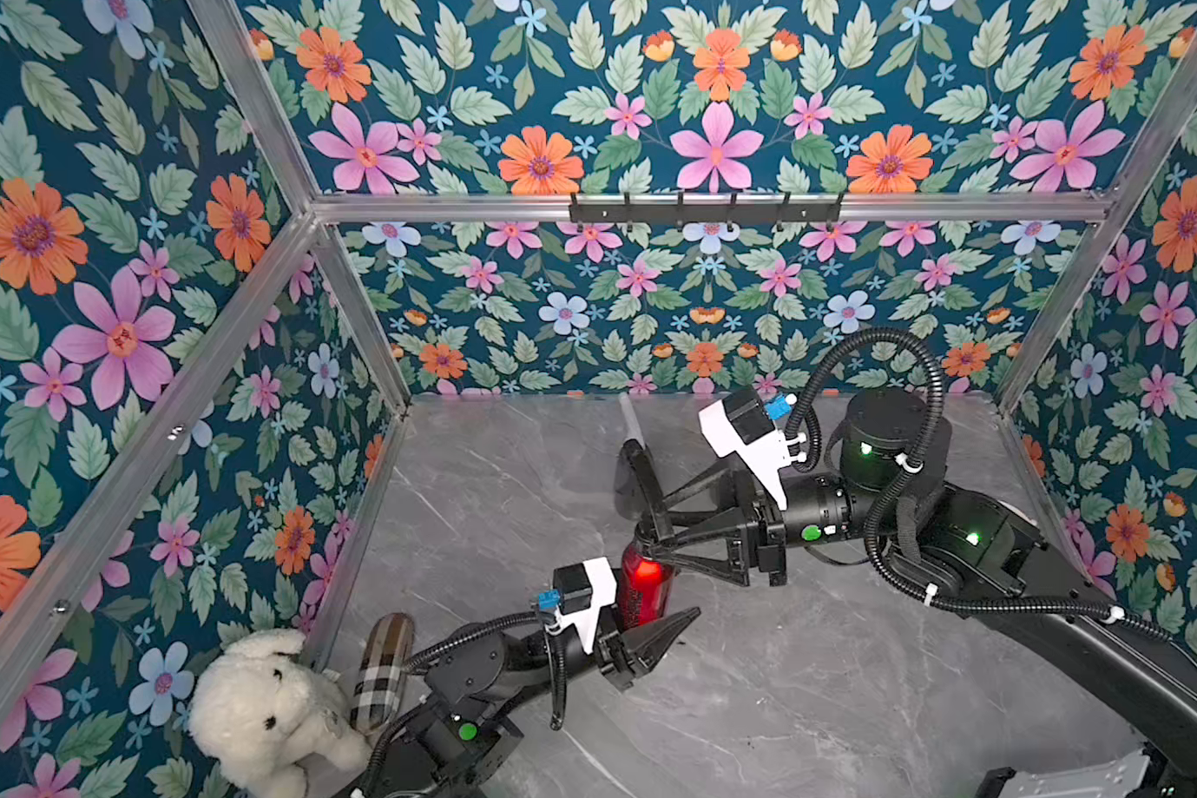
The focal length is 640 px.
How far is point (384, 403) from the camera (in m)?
1.235
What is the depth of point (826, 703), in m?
0.872
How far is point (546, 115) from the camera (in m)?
0.856
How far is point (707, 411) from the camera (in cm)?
47.4
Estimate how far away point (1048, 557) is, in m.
0.453
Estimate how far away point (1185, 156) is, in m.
0.846
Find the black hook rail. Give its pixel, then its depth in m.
(786, 214), 0.939 m
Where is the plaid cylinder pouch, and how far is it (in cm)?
(379, 684), 84.8 cm
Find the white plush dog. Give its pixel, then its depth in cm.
(261, 715), 67.8 cm
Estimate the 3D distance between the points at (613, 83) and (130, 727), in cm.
93.0
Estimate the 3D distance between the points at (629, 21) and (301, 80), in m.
0.435
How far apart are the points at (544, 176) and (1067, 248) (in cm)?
83.2
